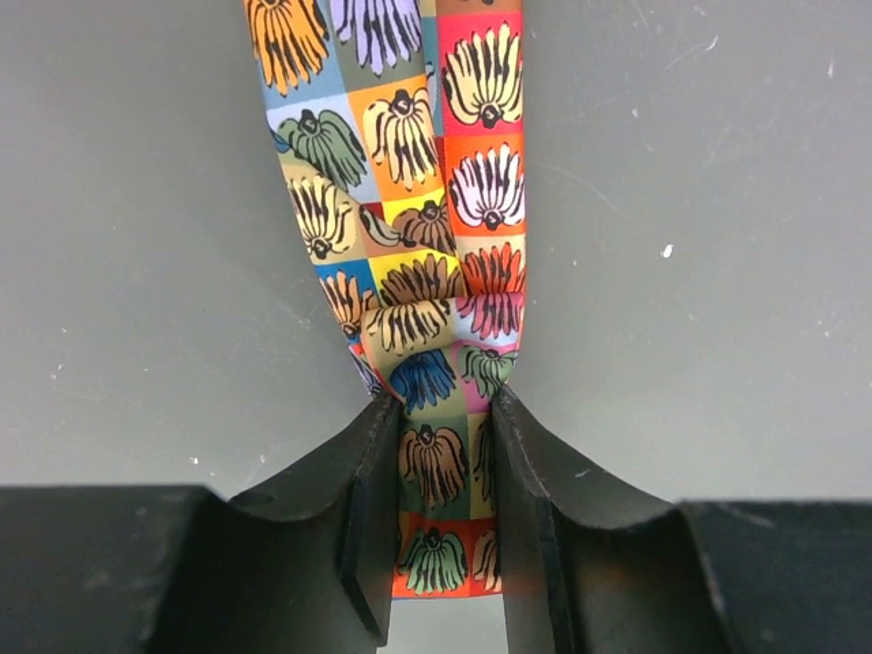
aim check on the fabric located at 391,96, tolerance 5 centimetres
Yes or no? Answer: no
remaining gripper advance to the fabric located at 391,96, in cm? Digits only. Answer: 1.5
